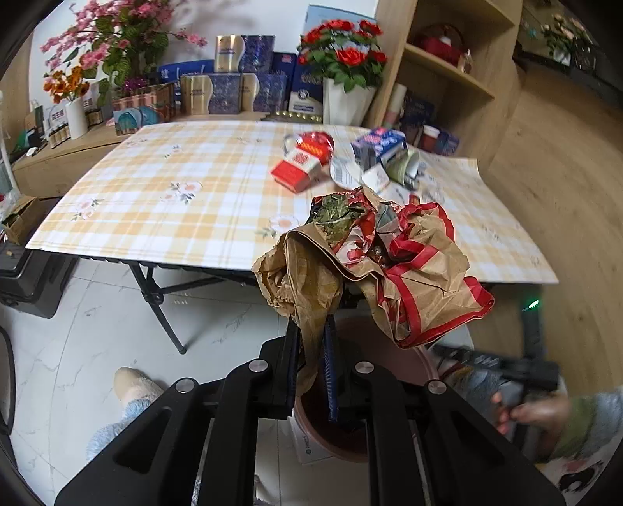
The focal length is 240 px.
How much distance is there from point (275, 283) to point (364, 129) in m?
0.795

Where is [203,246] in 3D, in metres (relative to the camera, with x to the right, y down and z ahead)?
(-0.126, -0.015, 0.265)

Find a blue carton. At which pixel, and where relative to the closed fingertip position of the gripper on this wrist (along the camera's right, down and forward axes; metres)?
(378, 146), offset (0.130, -0.248, 0.276)

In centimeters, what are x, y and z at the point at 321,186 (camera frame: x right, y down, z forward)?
(2.1, -12.5, 40.1)

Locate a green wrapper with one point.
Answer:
[405, 166]

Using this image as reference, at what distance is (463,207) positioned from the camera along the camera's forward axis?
484 mm

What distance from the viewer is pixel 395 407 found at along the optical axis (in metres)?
0.053

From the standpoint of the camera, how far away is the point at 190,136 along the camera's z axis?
1.606ft

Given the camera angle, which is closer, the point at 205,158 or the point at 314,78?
the point at 205,158

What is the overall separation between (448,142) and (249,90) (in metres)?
0.821

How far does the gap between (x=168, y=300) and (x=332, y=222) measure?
77.8 centimetres

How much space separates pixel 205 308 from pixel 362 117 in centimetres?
82.8

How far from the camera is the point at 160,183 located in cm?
33.9

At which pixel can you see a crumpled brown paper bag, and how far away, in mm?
[421,280], 116 mm

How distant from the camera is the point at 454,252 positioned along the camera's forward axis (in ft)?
0.424

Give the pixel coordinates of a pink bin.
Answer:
(351, 440)

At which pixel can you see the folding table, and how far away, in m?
[156, 187], 0.329 m

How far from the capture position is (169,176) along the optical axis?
13.98 inches

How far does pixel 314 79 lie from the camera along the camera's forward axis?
29.61 inches

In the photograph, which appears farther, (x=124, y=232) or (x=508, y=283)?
(x=508, y=283)

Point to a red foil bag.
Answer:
(317, 144)

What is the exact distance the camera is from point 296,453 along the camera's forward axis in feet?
1.592

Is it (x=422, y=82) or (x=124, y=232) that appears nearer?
(x=124, y=232)
